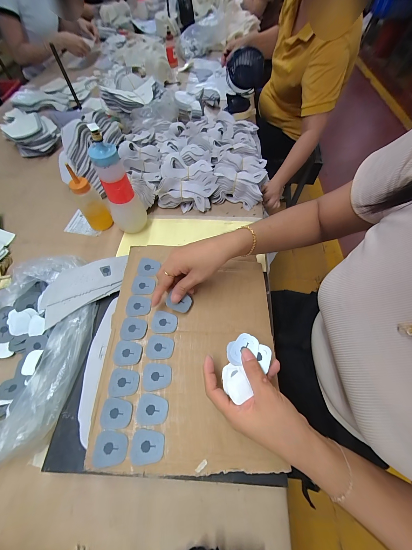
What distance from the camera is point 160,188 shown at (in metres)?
0.477

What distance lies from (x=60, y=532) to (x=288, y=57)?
4.082ft

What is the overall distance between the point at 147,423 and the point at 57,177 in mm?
620

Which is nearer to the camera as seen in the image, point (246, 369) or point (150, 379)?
point (246, 369)

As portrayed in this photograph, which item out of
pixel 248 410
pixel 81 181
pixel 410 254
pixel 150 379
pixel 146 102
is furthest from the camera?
pixel 146 102

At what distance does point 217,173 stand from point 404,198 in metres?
0.368

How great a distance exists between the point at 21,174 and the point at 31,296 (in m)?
0.426

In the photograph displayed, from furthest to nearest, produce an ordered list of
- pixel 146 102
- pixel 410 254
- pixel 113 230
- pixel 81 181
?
1. pixel 146 102
2. pixel 113 230
3. pixel 81 181
4. pixel 410 254

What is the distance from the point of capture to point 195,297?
13.74 inches

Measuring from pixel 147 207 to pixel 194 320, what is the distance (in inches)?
12.01

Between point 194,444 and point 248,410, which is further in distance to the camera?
point 194,444

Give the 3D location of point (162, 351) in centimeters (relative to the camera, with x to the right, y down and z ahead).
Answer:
(-6.3, 11.1, 30.7)

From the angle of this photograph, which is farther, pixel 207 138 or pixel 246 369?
pixel 207 138

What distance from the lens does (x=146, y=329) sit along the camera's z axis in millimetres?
323

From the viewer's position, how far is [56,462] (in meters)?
0.268

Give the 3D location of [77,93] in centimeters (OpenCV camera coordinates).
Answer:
(-54.7, -77.0, 90.0)

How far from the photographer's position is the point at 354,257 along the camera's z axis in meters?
0.257

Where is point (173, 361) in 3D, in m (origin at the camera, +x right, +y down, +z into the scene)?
(-0.047, 0.124, 0.304)

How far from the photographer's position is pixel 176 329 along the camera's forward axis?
1.072 ft

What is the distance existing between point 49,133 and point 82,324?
0.637 metres

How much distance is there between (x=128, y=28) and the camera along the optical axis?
123.1cm

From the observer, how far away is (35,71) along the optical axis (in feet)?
3.478

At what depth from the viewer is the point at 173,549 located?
0.248 m
